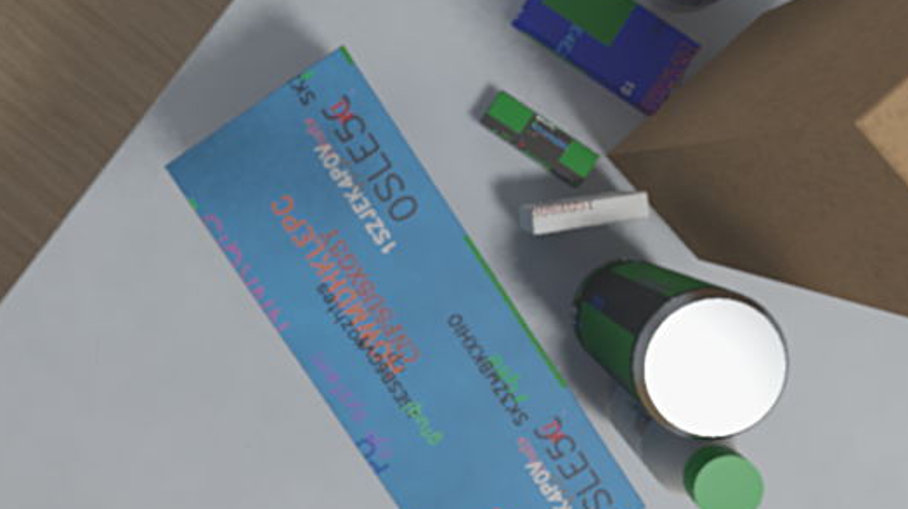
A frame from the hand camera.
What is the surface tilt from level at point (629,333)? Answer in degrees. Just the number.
90

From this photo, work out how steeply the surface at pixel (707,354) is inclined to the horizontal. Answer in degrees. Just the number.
0

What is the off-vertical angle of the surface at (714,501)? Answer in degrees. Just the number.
90

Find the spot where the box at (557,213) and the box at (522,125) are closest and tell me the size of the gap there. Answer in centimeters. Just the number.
0.6

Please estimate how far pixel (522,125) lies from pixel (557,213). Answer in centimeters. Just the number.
5.8

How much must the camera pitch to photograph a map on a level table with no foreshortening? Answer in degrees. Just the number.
7

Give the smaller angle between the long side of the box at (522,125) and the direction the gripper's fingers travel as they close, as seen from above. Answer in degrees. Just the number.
35

